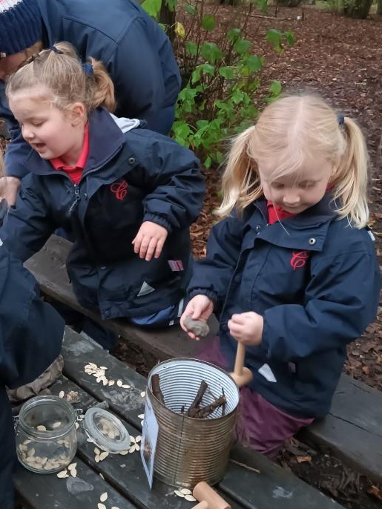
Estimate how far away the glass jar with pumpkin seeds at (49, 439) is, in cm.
172.9
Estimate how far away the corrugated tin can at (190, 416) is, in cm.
156.5
